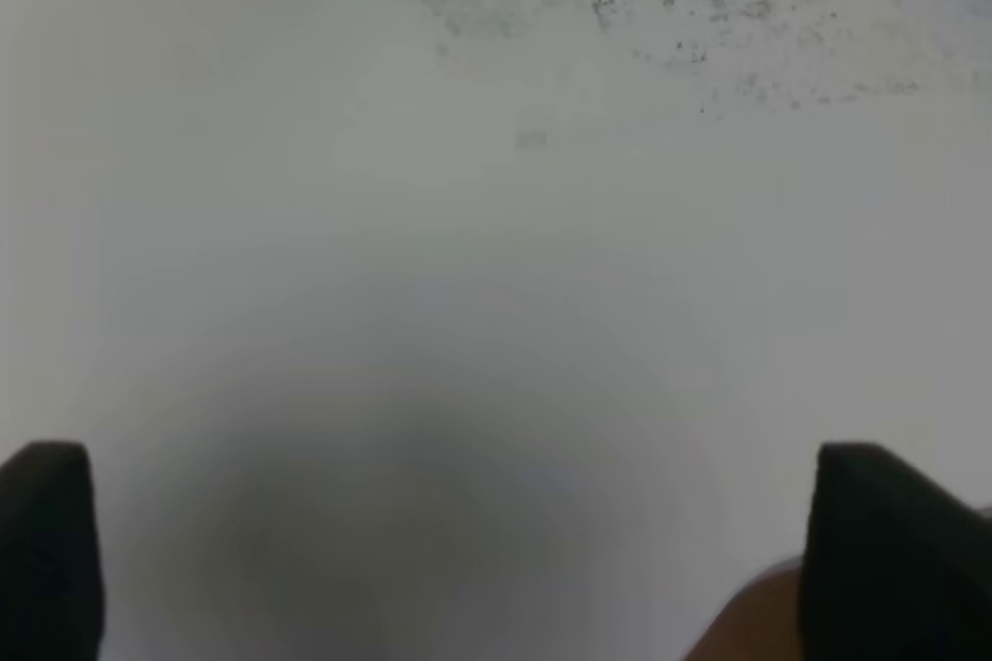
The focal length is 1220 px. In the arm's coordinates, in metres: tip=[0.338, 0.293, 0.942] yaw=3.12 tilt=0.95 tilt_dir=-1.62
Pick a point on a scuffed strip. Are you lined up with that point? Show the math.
Scuffed strip: at (821, 39)
Spot straight below the gripper: below the picture
Gap right in the picture ≈ 0.136 m
Gap up in the picture ≈ 0.213 m
Picture right, in the arm's axes = (cos(yaw), sin(yaw)) = (cos(3.12), sin(3.12)) = (-1.000, 0.022)
Picture up, in the arm's axes = (-sin(yaw), cos(yaw)) = (-0.022, -1.000)
Move = gap right * picture right + gap up * picture up = 0.136 * (-1.000, 0.022) + 0.213 * (-0.022, -1.000) = (-0.141, -0.210) m
New position = tip + move = (0.338, 0.293) + (-0.141, -0.210) = (0.197, 0.083) m
Distance to move = sqrt((-0.141)^2 + (-0.210)^2) = 0.253 m
Lined up (within 0.02 m)? 0.253 >= 0.02, so no
